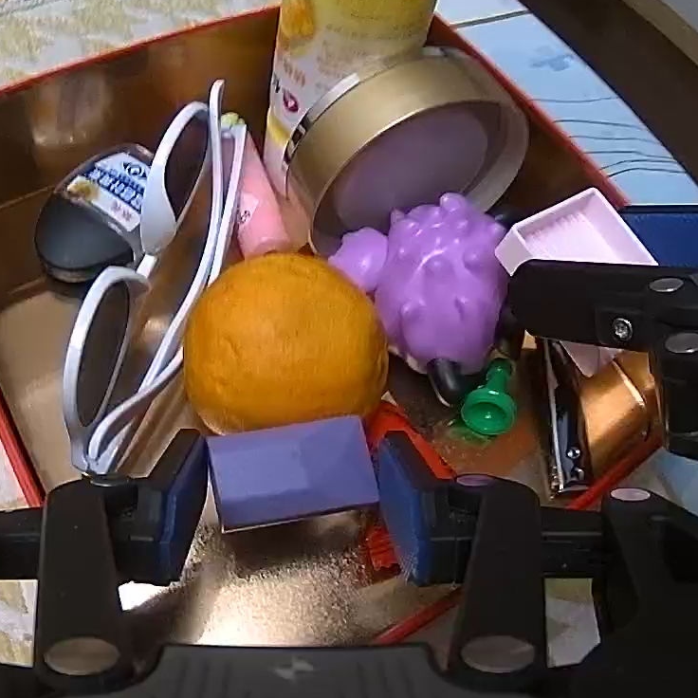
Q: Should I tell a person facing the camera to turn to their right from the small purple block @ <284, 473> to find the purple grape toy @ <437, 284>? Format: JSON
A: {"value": "no"}
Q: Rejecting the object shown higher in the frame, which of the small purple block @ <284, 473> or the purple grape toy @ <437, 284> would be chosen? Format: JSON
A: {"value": "the small purple block"}
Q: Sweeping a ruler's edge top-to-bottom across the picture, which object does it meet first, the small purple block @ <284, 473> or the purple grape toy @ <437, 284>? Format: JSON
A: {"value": "the purple grape toy"}
